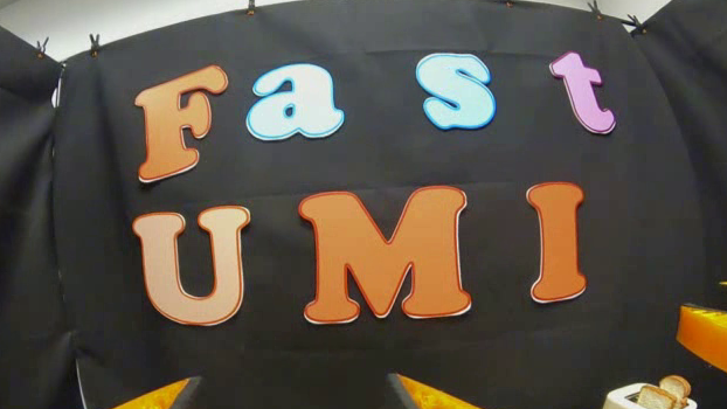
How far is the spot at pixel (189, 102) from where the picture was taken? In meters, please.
0.907 meters
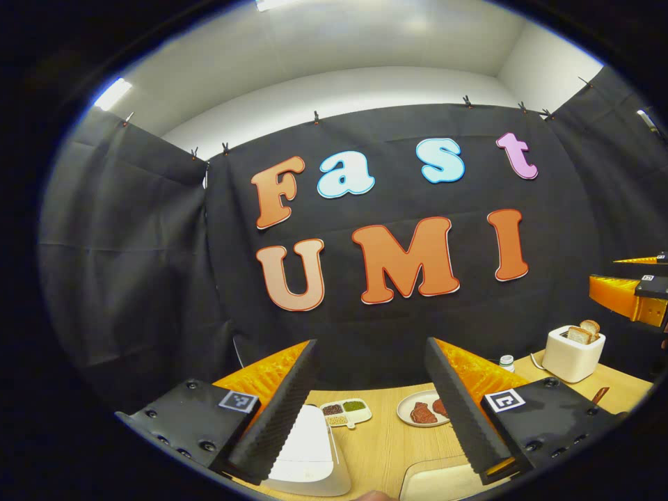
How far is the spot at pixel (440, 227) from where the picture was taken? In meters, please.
0.715 meters
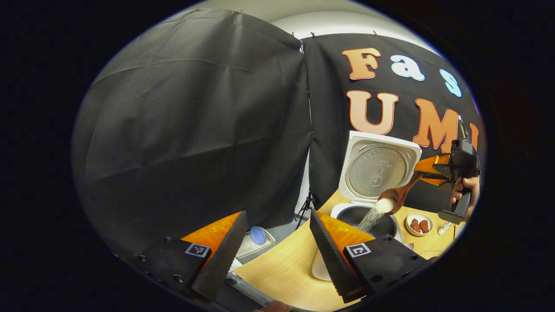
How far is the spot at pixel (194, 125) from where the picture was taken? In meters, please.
0.411 meters
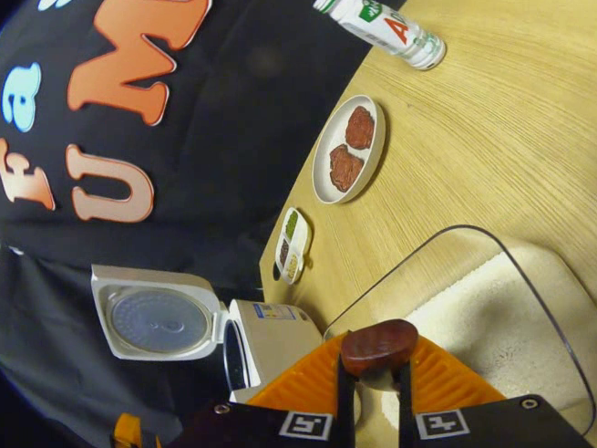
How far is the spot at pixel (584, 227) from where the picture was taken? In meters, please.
0.134 meters
